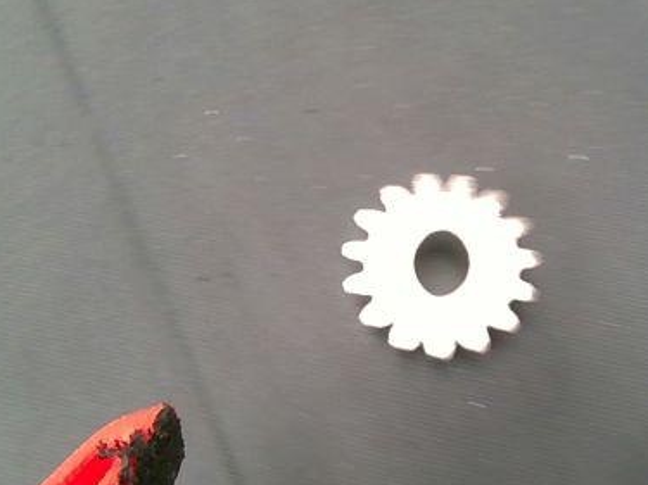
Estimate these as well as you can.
> From the viewpoint of this shot, is the loose gear located at (443, 264) under 40 cm away? (yes/no)
yes
> Estimate depth: the spot at (204, 282). Tell me briefly.
The spot at (204, 282) sits about 17.4 cm away.
> Any idea how far the spot at (564, 157) is from the loose gear located at (443, 264)? Tell me briefly.
Straight line: 4.6 cm.
> Give me the depth of the spot at (562, 109). Tell me briefly.
About 17.4 cm from the camera.
